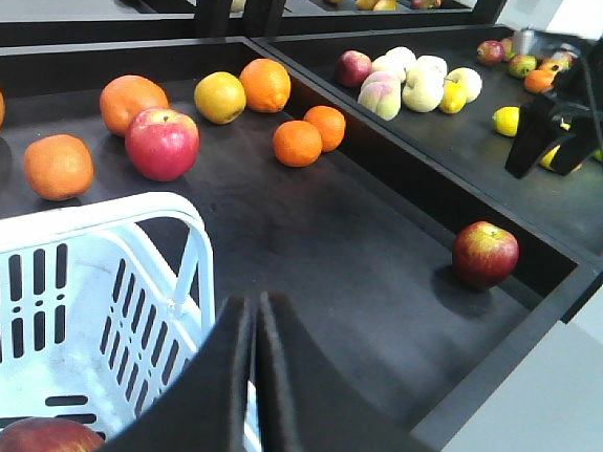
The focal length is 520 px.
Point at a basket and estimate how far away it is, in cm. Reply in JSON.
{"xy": [63, 317], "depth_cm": 43.7}
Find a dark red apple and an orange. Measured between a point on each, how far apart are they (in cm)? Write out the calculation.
Dark red apple: pixel (35, 445), depth: about 33.3 cm
Orange: pixel (59, 159), depth: about 57.5 cm
Offset in the image plane: about 21.5 cm
Depth offset = 57.5 - 33.3 = 24.2 cm
Straight-line distance = sqrt(offset in the image plane^2 + depth offset^2) = sqrt(21.5^2 + 24.2^2) = 32.4 cm
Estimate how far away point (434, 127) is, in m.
1.07
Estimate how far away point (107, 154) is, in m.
0.71
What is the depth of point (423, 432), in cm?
41.1
